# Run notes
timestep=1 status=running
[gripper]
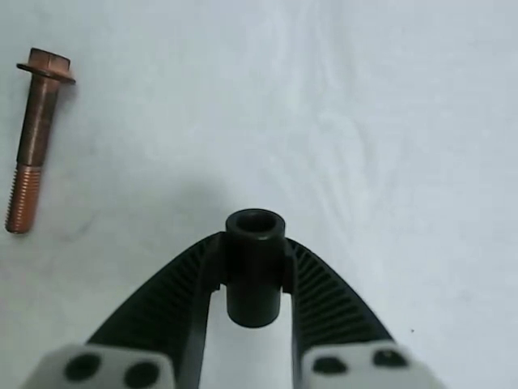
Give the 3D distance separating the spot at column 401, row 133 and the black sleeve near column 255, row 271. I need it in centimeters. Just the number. 8.2
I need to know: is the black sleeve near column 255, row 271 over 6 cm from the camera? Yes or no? yes
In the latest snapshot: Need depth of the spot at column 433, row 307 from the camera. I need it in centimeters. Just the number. 15.3
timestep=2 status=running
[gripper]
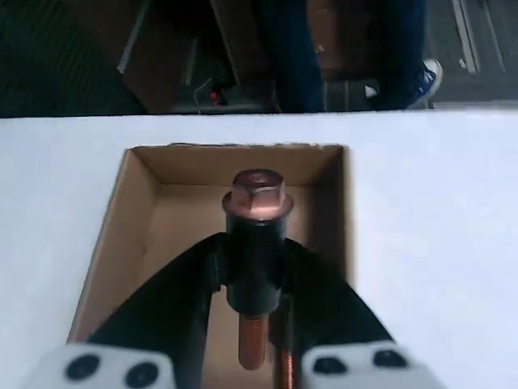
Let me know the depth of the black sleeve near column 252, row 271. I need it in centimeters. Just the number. 11.9
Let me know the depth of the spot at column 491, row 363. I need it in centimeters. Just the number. 21.1
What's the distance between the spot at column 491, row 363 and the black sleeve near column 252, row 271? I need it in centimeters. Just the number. 17.9
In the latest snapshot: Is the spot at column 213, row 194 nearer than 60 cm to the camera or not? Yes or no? yes
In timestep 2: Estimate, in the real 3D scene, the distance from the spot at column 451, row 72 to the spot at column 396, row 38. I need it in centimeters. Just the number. 38.7
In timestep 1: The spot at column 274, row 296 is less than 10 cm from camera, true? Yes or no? no
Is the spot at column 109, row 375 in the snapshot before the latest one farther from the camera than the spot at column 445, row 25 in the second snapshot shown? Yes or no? no
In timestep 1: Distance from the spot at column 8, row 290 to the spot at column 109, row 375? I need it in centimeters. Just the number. 12.0
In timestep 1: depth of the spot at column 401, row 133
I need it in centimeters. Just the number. 14.9
